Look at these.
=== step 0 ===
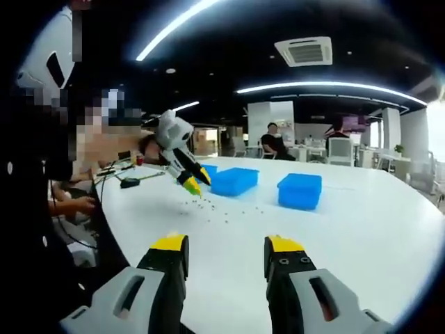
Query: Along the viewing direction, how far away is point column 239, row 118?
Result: roughly 4.722 m
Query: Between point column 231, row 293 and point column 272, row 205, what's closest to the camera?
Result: point column 231, row 293
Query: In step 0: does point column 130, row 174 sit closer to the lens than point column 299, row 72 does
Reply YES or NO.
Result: YES
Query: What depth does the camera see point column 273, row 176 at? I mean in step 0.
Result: roughly 0.665 m
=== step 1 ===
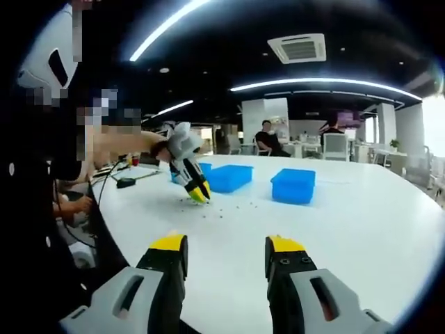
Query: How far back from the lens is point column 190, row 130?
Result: roughly 0.320 m
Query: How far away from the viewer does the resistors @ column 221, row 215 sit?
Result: roughly 0.316 m
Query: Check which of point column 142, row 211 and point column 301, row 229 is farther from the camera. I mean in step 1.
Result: point column 142, row 211
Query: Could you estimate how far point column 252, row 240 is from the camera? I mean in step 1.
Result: roughly 0.223 m
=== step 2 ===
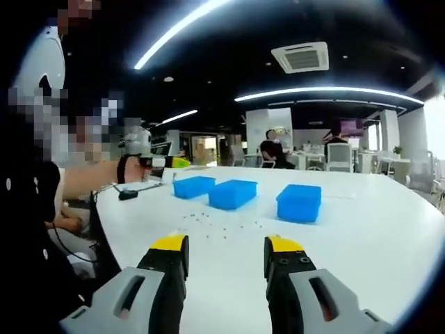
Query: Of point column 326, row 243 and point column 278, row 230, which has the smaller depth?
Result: point column 326, row 243
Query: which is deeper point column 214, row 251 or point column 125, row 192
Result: point column 125, row 192
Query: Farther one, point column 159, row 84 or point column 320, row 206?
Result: point column 159, row 84
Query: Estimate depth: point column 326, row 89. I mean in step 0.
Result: roughly 3.223 m
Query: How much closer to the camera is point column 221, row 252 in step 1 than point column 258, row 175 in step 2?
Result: 0.724 m
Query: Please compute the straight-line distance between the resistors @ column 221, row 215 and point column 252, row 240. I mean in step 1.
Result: roughly 0.109 m
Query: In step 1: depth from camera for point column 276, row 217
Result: roughly 0.289 m
